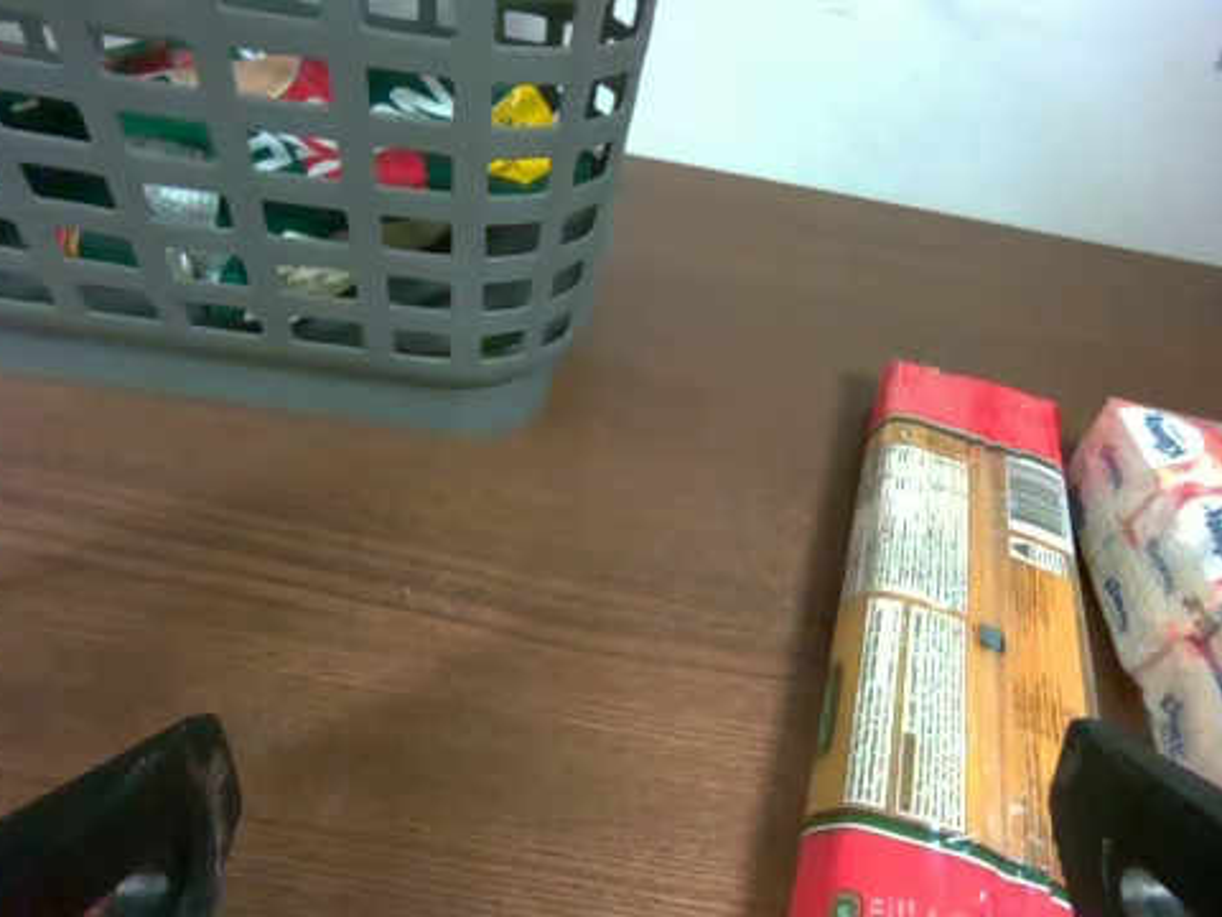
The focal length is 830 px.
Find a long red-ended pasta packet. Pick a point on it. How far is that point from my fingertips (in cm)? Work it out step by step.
Where the fingertips would meet: at (645, 758), depth ≈ 9.5 cm
Long red-ended pasta packet: at (955, 691), depth ≈ 24.8 cm
Forward = object depth - fingertip depth = 24.8 - 9.5 = 15.3 cm
Right of the fingertips ≈ 9.3 cm
Down from the fingertips ≈ 3.6 cm
Distance = √(forward² + right² + down²) = √(15.3² + 9.3² + 3.6²) = 18.3 cm
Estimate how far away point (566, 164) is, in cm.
25.7
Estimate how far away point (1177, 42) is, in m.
0.51
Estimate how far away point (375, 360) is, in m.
0.30
